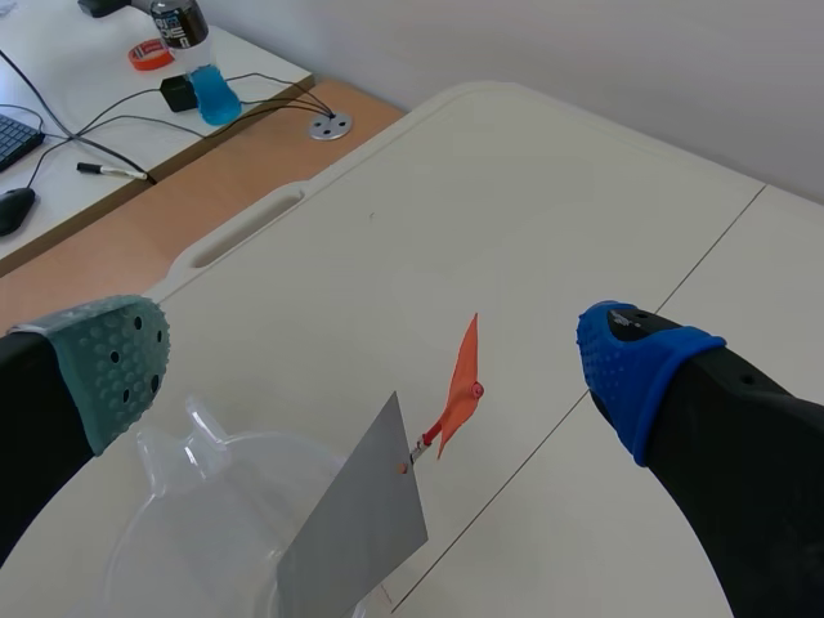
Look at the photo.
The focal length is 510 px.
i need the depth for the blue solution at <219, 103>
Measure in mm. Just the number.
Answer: 855
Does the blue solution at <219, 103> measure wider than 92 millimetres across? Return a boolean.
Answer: false
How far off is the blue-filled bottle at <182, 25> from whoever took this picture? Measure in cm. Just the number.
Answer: 73.3
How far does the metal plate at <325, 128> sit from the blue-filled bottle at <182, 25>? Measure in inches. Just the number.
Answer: 9.8
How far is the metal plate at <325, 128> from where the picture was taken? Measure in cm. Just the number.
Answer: 84.0
